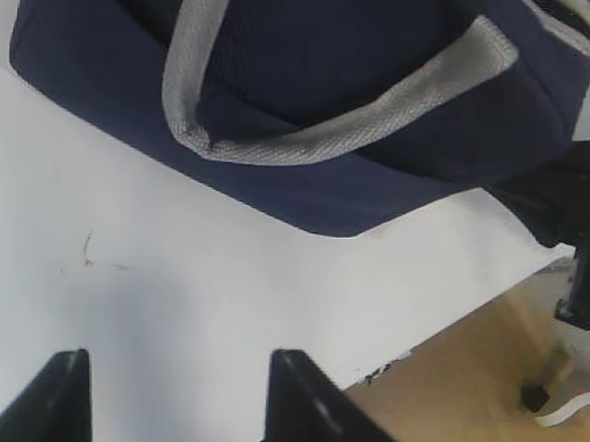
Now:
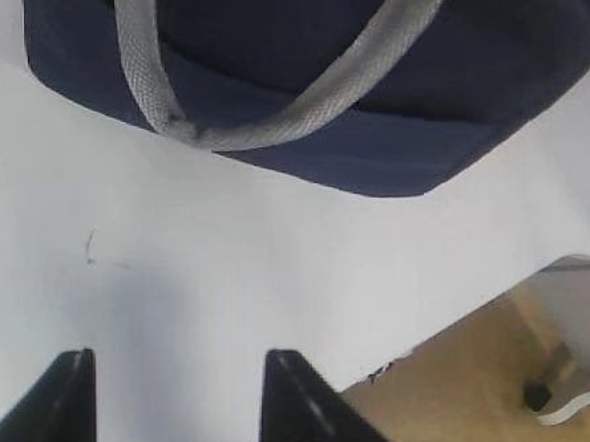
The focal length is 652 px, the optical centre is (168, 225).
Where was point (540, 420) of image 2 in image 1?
[538, 420]
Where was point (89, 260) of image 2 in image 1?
[87, 261]
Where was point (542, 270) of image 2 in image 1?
[540, 271]
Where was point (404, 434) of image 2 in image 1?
[402, 435]
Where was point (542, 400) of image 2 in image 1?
[540, 401]
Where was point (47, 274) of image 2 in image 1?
[44, 275]
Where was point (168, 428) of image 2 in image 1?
[165, 428]
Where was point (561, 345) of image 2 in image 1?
[558, 348]
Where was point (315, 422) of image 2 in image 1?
on the gripper
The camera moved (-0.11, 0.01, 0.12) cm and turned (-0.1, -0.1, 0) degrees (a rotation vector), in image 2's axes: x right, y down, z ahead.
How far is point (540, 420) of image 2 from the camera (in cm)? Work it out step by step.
Match in image 1: (538, 420)
Lens distortion: small
Corrected for the turn = (538, 420) rotated by (0.1, 0.1, 0) degrees = (539, 419)
Parallax in x = 539 - 540 = -1 px, too small to triangulate
Estimated depth ~ 138.5 cm
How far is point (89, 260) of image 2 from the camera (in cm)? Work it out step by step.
Match in image 1: (87, 261)
Lens distortion: small
Corrected for the turn = (87, 261) rotated by (0.1, 0.1, 0) degrees = (88, 260)
Parallax in x = 88 - 89 = -1 px, too small to triangulate
Estimated depth ~ 39.7 cm
